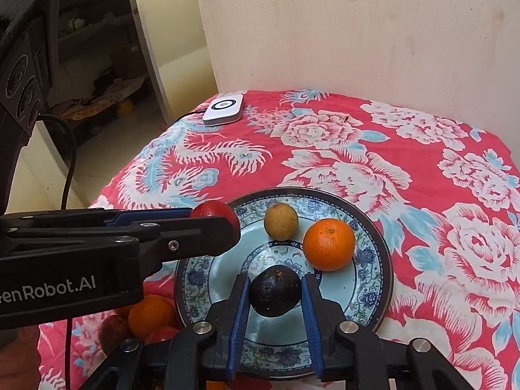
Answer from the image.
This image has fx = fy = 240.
Input: In a y-up frame laid over the photo, is the y component of the offset vector from the yellowish fruit at (280, 221) toward the dark round fruit at (275, 289) positive or negative?
Output: negative
Input: If the robot collected items in top-down order as shown in the photo, which of the yellowish fruit at (280, 221) or the dark round fruit at (275, 289) would be collected earlier?
Output: the yellowish fruit
Input: By the rule that equal-sized things look smaller with distance, which of two equal-sized objects at these positions would seem largest, the yellowish fruit at (280, 221) or the dark round fruit at (275, 289)?
Output: the dark round fruit
